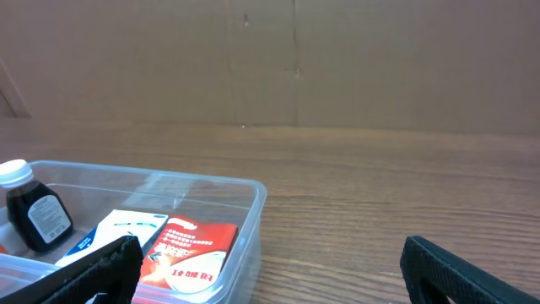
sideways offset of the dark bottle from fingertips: 0.274 meters left
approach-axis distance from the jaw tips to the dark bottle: 0.187 meters
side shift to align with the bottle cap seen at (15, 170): 0.284 meters left
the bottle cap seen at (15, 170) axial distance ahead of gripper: 0.193 meters
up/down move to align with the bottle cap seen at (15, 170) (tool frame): 0.075 meters down
